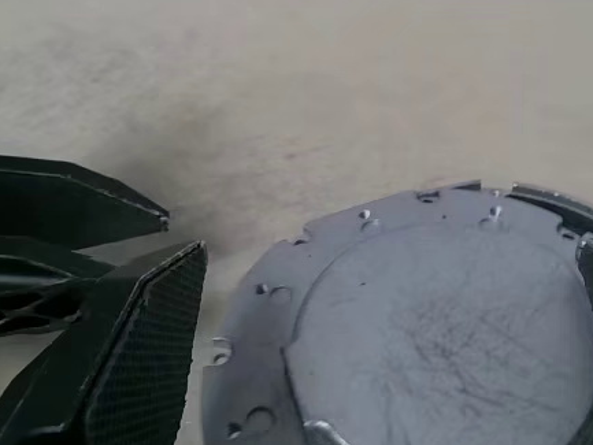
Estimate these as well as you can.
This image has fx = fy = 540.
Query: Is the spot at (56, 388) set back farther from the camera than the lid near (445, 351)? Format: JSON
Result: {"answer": false}
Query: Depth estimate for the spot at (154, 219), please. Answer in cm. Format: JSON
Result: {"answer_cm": 15.9}
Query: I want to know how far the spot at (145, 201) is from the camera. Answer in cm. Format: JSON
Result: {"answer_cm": 16.0}
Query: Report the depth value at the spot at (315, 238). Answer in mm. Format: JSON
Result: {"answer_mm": 121}
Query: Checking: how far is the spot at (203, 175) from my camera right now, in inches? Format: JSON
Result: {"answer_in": 8.1}
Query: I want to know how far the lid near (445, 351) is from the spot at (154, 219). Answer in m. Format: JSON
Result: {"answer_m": 0.097}
